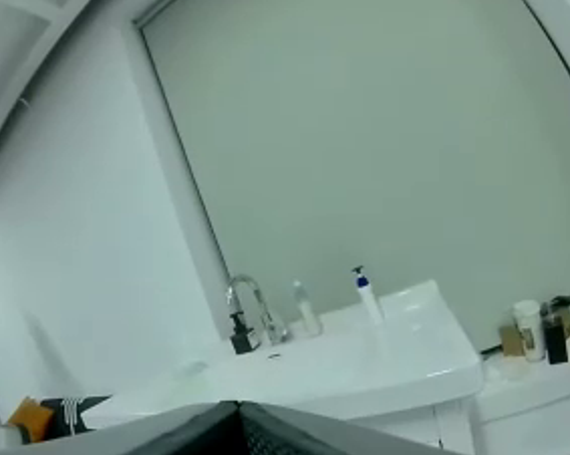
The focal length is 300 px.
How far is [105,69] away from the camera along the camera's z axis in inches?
51.81

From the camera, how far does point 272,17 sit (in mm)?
1196

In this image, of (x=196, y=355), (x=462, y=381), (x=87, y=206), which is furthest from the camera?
(x=87, y=206)

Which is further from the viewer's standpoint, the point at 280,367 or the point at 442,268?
the point at 442,268

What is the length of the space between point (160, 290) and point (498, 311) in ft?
4.309

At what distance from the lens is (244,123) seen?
1253mm

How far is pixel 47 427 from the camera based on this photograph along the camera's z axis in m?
1.349

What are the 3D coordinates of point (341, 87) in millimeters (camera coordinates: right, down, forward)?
(221, -535, 1121)

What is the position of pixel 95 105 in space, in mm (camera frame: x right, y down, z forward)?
(-953, -648, 1336)

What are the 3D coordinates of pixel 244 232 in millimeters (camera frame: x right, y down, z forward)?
(-168, 21, 1262)

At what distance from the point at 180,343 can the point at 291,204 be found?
0.737 meters

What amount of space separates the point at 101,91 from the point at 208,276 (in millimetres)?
1105

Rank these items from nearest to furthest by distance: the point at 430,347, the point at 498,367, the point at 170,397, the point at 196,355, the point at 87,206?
the point at 430,347, the point at 170,397, the point at 498,367, the point at 196,355, the point at 87,206

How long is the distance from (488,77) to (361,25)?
1.663ft

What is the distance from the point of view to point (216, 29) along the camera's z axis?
1288 mm

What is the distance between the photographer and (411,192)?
41.58 inches

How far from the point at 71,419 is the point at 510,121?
8.559 feet

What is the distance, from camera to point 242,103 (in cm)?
125.1

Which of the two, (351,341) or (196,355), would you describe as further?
(196,355)

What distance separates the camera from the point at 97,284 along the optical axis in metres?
1.340

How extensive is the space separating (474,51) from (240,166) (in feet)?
3.294

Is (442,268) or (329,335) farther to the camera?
(442,268)

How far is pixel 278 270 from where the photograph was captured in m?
1.216
